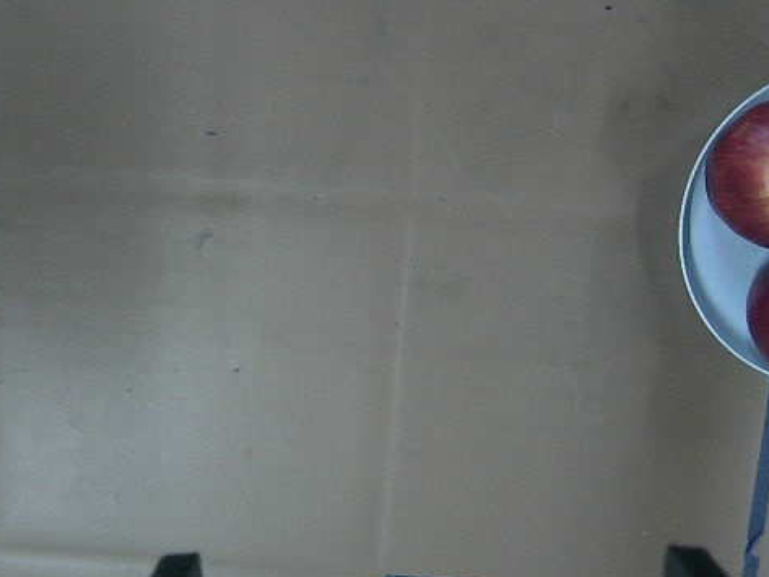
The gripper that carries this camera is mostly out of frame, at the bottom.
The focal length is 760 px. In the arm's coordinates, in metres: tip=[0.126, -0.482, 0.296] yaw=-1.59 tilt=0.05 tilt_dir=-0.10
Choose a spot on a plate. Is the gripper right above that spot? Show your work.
Plate: pixel (704, 281)
Going straight down, the gripper lands at: (395, 366)
Offset right in the image ≈ 0.181 m
Offset up in the image ≈ 0.046 m
Image right, in the arm's axes = (cos(yaw), sin(yaw)) = (cos(-1.59), sin(-1.59)) = (-0.019, -1.000)
Image up, in the arm's axes = (-sin(yaw), cos(yaw)) = (1.000, -0.019)
Move = offset right × image right + offset up × image up = 0.181 × (-0.019, -1.000) + 0.046 × (1.000, -0.019) = (0.043, -0.182) m
New position = tip + move = (0.126, -0.482) + (0.043, -0.182) = (0.169, -0.664) m
Length of the move = √(0.043² + (-0.182)²) = 0.187 m
Lined up (within 0.02 m)? 0.187 ≥ 0.02, so no
